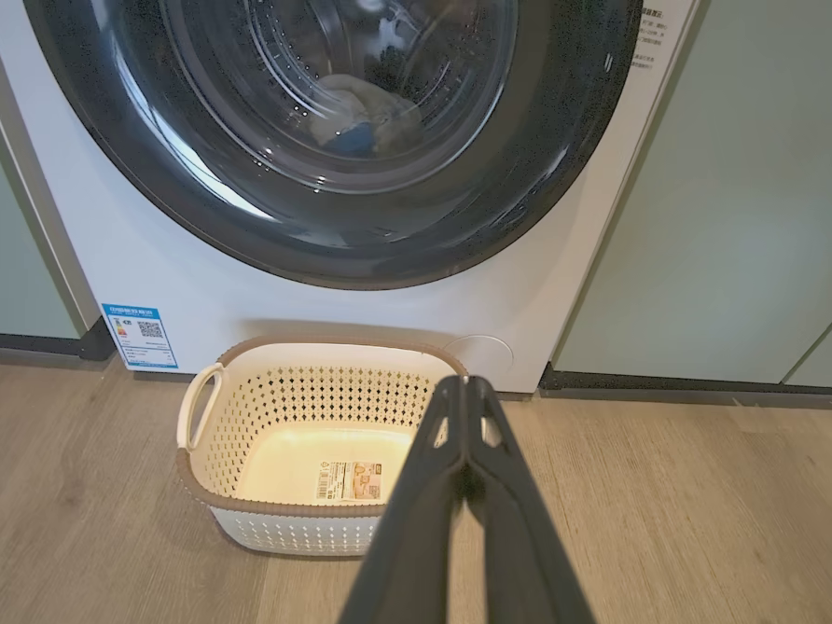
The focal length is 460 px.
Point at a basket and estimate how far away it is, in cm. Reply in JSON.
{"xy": [292, 455], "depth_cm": 58.7}
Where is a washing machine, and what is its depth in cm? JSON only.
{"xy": [338, 164], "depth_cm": 46.2}
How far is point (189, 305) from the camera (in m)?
0.55
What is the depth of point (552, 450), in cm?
67.2
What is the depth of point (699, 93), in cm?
43.6
